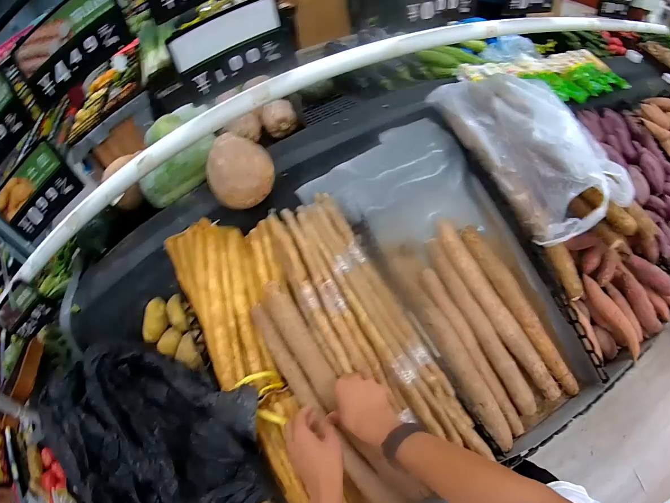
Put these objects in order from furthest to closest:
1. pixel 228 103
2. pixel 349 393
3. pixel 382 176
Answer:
pixel 382 176, pixel 228 103, pixel 349 393

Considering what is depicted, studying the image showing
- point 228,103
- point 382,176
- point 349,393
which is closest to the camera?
point 349,393

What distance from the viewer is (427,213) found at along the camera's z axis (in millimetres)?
769

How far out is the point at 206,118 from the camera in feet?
2.111

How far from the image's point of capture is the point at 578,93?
86.9cm

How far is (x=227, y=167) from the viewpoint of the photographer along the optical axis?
71.1 cm

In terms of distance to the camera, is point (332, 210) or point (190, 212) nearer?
point (332, 210)

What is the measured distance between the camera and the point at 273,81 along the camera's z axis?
66.0cm

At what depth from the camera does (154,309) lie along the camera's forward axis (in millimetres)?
717

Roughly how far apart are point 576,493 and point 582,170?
0.591 metres

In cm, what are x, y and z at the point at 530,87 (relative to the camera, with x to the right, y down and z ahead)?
(41.6, -39.7, 64.3)

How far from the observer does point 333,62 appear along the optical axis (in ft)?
2.144

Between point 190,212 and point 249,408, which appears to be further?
point 190,212

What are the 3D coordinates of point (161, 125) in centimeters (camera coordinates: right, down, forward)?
(-64.5, -46.5, 108.9)

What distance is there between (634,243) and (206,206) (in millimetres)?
1100

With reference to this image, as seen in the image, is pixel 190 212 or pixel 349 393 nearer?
pixel 349 393

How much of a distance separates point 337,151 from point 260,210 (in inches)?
9.15

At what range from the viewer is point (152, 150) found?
0.626m

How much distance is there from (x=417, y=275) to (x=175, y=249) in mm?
533

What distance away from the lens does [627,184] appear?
485 mm

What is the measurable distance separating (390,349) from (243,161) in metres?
0.478

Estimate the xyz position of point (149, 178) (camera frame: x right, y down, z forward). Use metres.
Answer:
(-0.546, -0.221, 0.892)

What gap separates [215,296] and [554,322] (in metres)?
0.730
